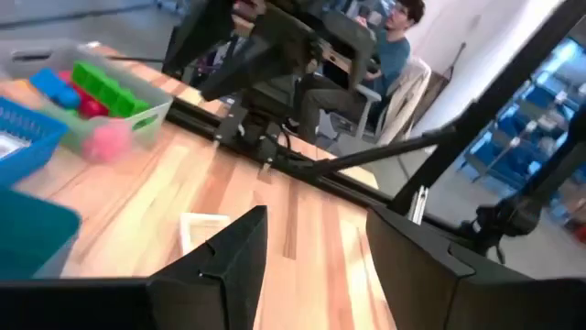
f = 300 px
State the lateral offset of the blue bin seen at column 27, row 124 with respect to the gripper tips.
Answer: left by 32.9 centimetres
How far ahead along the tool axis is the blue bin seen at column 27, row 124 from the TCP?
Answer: 24.8 centimetres
